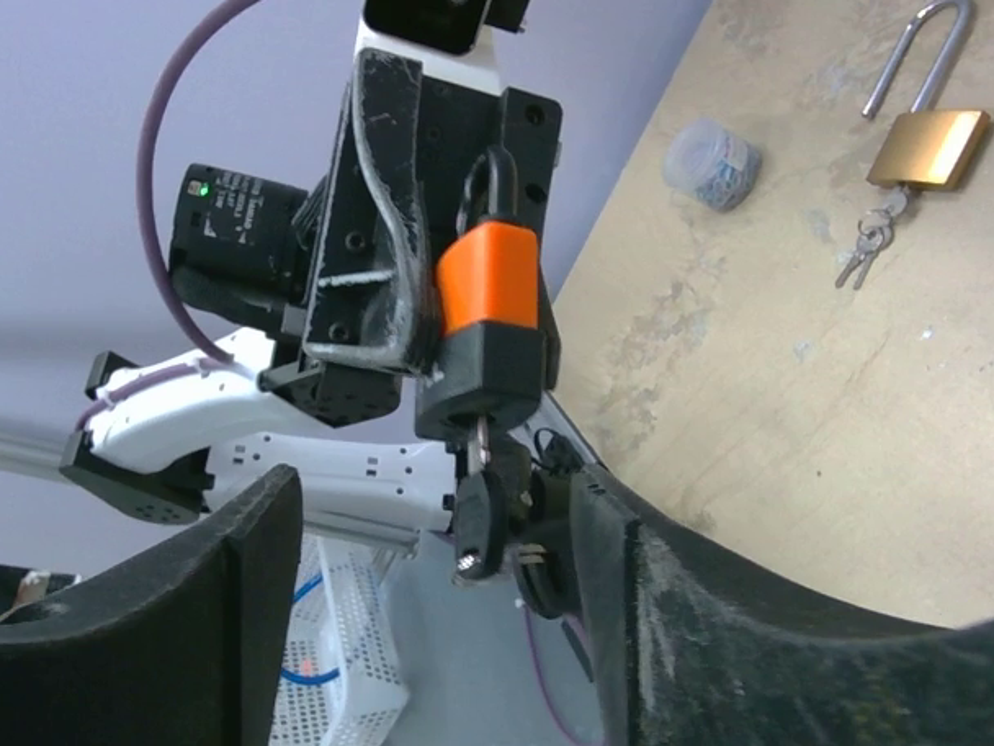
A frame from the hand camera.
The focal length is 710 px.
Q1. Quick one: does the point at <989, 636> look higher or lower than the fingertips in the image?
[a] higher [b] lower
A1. b

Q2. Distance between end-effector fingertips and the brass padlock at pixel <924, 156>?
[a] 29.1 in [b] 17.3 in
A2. b

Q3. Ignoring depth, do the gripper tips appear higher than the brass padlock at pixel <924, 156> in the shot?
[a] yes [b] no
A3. b

